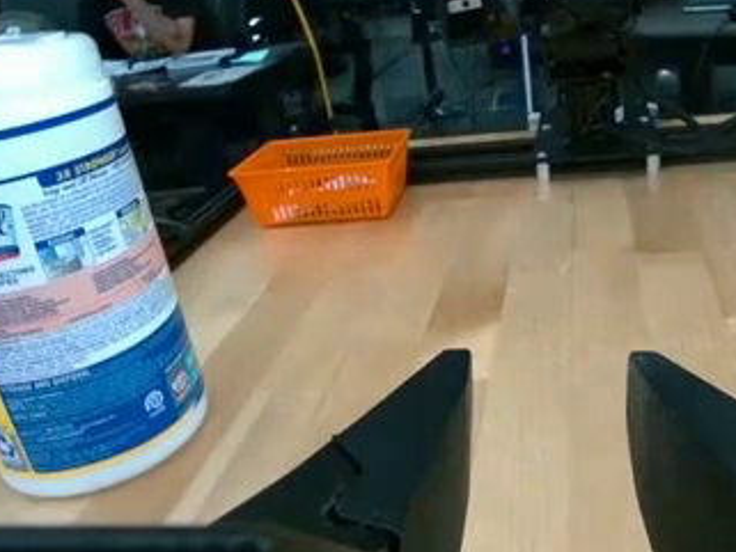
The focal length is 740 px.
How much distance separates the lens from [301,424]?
1.336 ft

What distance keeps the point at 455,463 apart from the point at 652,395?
27 mm

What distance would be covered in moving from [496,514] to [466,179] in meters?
0.47

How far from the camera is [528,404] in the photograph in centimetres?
38.5

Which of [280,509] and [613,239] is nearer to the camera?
[280,509]

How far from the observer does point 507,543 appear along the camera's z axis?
0.993 ft

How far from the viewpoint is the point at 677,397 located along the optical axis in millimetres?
84

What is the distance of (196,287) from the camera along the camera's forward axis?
0.60 metres

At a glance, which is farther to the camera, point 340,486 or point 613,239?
point 613,239

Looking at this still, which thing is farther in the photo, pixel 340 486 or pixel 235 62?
pixel 235 62

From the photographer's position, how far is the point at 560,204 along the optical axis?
638 millimetres

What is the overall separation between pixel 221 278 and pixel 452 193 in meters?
0.23

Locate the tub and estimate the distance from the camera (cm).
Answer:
[19,250], 34.5 cm

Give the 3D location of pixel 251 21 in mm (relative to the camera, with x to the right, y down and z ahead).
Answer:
(-418, -934, 2794)

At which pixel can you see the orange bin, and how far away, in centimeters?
[322,182], 69.1 centimeters

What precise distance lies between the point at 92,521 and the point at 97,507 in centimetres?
1.1

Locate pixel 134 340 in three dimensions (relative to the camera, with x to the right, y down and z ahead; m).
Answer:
(-0.111, 0.031, 0.383)

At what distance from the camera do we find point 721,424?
0.244 ft

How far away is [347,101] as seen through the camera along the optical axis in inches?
119.31
